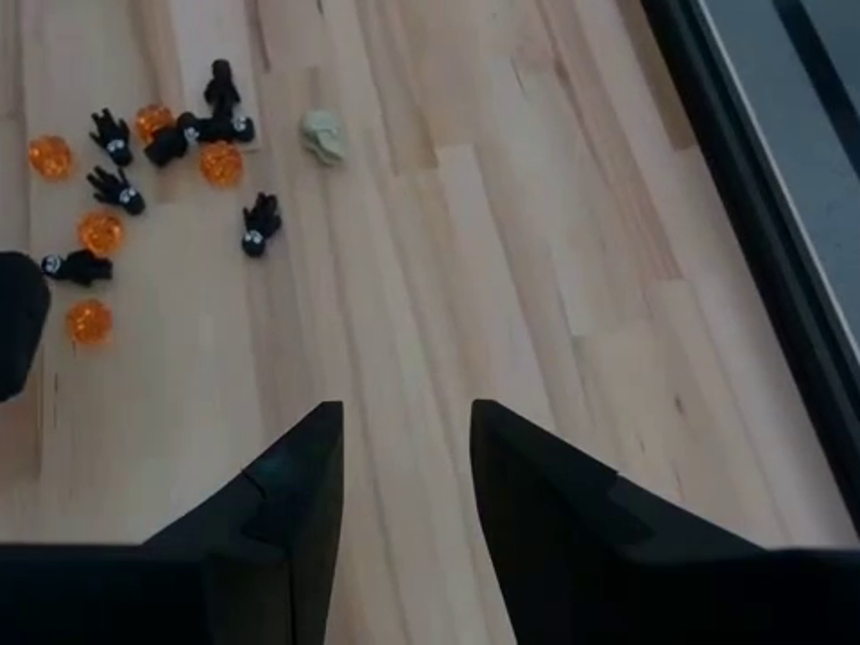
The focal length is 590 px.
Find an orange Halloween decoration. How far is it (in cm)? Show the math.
Location: (221, 158)
Endpoints: (222, 142), (222, 187)
Size in pixels = 187 - 142 = 45 px
Actual size: about 2.5 cm
Depth = focal length * actual size / size in pixels = 590 * 2.5 / 45 = 32.8 cm
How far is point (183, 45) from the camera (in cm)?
36.2
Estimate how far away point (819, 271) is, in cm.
30.9
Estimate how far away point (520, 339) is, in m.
0.311
